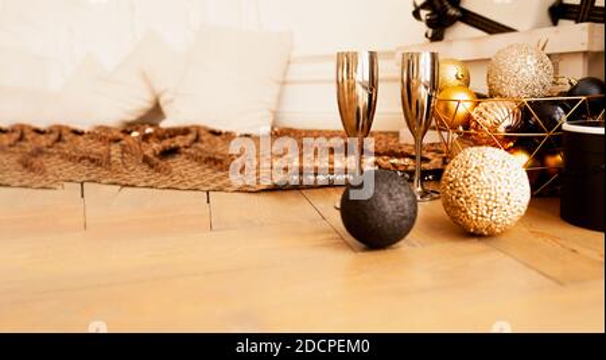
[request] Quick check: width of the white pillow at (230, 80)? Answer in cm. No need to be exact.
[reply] Around 38 cm.
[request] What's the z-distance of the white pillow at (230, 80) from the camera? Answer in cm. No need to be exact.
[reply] Around 213 cm.
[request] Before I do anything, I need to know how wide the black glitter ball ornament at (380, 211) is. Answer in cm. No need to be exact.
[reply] Around 10 cm.
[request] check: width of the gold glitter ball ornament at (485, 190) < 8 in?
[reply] Yep.
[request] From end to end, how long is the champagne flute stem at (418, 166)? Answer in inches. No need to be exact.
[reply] Around 4 in.
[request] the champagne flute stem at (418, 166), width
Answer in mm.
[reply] Around 9 mm.
